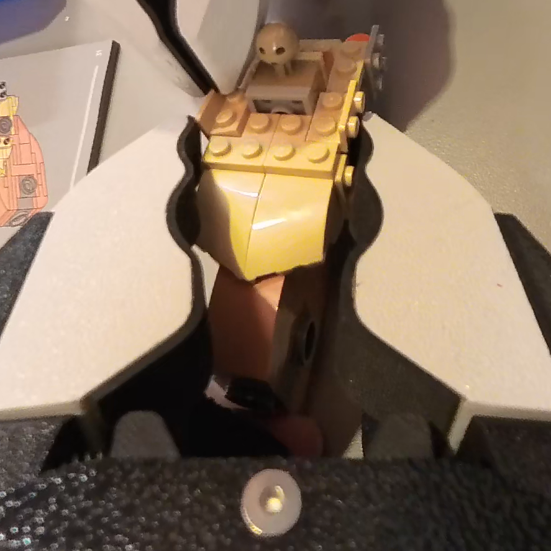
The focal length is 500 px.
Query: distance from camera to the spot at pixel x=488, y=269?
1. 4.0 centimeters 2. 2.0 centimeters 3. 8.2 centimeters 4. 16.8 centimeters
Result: 3
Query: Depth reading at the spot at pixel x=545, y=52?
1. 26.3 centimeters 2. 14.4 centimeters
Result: 2
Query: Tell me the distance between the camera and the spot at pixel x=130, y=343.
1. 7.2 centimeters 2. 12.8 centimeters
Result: 1
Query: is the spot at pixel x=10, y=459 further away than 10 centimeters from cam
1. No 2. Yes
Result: 1
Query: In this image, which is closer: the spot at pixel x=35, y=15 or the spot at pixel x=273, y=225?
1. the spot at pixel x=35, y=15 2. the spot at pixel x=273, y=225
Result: 2
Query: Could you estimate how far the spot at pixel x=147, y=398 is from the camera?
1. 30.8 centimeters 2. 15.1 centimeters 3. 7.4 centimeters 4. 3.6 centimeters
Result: 3
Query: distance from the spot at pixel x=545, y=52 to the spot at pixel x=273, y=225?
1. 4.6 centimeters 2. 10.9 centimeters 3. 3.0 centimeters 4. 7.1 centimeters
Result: 2
